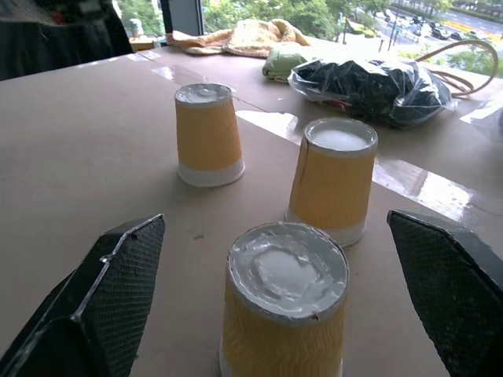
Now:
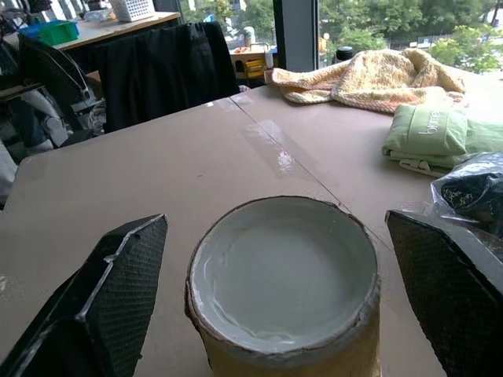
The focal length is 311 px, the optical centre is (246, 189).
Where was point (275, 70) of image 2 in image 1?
[174, 32]
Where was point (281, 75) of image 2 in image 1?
[181, 35]
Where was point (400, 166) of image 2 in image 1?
[276, 81]
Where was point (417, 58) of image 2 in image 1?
[281, 25]
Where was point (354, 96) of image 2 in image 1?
[240, 48]
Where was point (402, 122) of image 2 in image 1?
[274, 53]
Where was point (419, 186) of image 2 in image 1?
[288, 89]
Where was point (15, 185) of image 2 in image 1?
out of view
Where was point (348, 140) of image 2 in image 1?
[239, 72]
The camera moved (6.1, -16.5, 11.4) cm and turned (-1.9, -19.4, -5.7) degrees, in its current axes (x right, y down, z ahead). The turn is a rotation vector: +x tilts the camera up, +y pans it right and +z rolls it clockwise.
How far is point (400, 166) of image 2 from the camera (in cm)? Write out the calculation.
In image 1: (276, 81)
Lens distortion: small
Without the rotation = (276, 81) rotated by (1.9, 19.4, 5.7) degrees = (405, 67)
Disparity in y = 67 - 166 = -99 px
Pixels from centre = 67 - 189 = -122 px
Depth = (focal length * move down - pixels from centre * move ahead) / disparity = (311 * (-16.5) - (-122) * 11.4) / (-99) = (-5131.5 - (-1390.8)) / (-99) = -3740.7 / (-99) = 37.8 cm
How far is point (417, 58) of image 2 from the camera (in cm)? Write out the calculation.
In image 1: (281, 25)
Lens distortion: small
Without the rotation = (281, 25) rotated by (1.9, 19.4, 5.7) degrees = (418, 2)
Disparity in y = 2 - 58 = -56 px
Pixels from centre = 2 - 189 = -187 px
Depth = (focal length * move down - pixels from centre * move ahead) / disparity = (311 * (-16.5) - (-187) * 11.4) / (-56) = (-5131.5 - (-2131.8)) / (-56) = -2999.7 / (-56) = 53.6 cm
